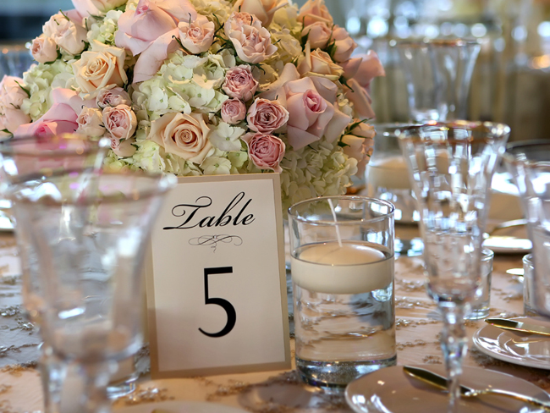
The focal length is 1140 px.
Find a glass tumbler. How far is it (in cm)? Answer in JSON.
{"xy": [342, 287], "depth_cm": 89.5}
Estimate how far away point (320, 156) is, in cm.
105.0
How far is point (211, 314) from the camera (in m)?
0.950
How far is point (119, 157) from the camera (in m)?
1.026
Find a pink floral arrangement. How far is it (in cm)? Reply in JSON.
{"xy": [201, 78], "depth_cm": 98.1}
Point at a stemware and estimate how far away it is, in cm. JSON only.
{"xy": [453, 220], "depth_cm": 83.0}
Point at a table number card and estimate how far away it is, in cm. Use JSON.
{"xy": [218, 278], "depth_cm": 95.7}
